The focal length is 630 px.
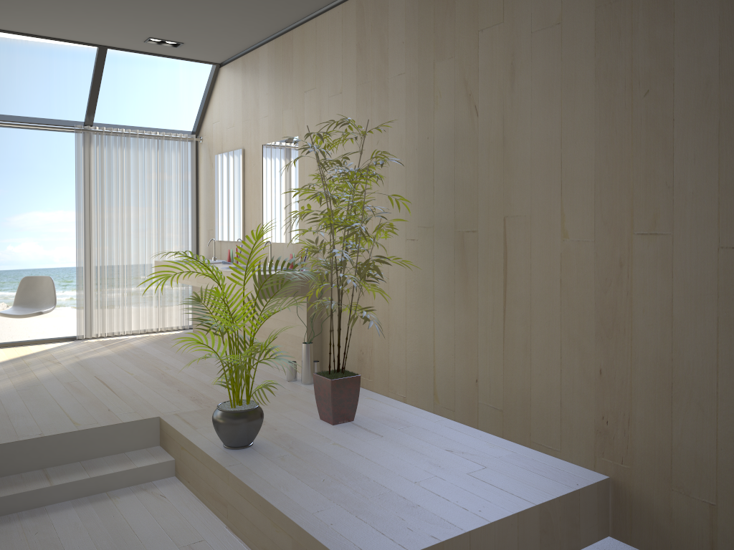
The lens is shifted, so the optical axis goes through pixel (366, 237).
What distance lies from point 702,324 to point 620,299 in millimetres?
362

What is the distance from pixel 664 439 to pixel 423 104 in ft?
7.29

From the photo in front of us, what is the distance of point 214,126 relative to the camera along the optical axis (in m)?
6.52

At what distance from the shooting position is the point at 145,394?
4.21 metres

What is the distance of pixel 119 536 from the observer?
111 inches

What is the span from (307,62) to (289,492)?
132 inches

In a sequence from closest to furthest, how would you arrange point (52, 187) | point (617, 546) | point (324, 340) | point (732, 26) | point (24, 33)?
point (732, 26) → point (617, 546) → point (324, 340) → point (24, 33) → point (52, 187)

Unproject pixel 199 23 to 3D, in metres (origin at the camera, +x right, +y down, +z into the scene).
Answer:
(-1.35, -1.72, 5.11)

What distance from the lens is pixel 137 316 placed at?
21.2 ft

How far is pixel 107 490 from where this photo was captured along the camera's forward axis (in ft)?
10.8

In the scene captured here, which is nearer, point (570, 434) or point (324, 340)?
point (570, 434)

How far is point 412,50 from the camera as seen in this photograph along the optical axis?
3.91 metres

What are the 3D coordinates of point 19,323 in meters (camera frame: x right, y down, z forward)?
(-8.19, 2.04, 14.97)

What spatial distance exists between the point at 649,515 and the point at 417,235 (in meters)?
1.92

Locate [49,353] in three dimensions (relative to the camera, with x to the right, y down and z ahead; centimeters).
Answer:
(-281, 103, 561)

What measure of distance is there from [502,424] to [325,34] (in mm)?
3046

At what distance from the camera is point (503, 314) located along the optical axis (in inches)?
131

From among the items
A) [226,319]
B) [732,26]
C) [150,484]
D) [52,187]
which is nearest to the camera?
[732,26]

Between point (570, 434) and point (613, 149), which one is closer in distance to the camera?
point (613, 149)

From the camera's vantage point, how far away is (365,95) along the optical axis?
4332mm

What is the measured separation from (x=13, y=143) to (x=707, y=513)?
16016 mm

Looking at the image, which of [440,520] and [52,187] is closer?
[440,520]

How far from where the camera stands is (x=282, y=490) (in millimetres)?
2684
